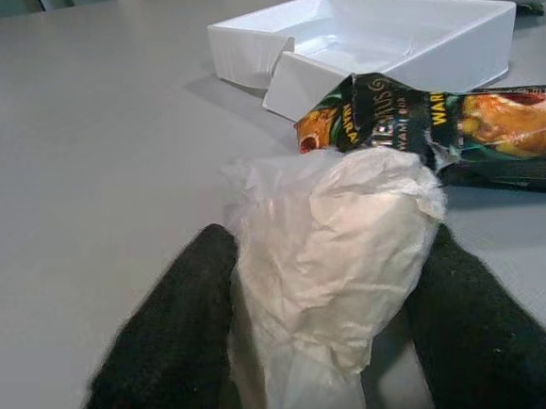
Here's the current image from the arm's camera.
Measured from the camera, point <220, 123> is 22 cm away.
Measured from the camera, the crumpled white paper wad at <331, 223> is 8 cm away.
Measured from the camera, point <73, 237> is 16 cm away.
